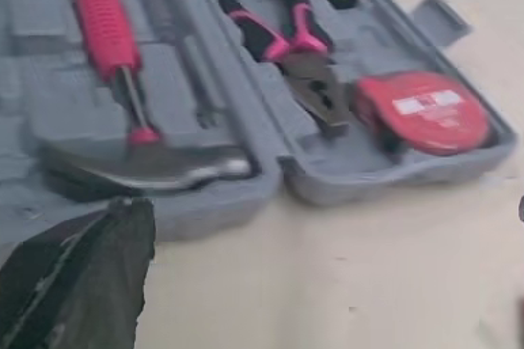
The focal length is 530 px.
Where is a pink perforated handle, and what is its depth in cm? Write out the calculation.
Location: (110, 45)
Edges: (81, 18), (121, 5)
Apparent size = √((121 − 81)² + (18 − 5)²) = 42 px
Physical size ≈ 2.0 cm
Distance = focal length × physical size ÷ apparent size = 530 × 2.0 ÷ 42 = 25.2 cm
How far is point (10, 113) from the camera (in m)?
0.208
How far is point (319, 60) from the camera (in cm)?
27.4
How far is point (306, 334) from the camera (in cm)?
18.3
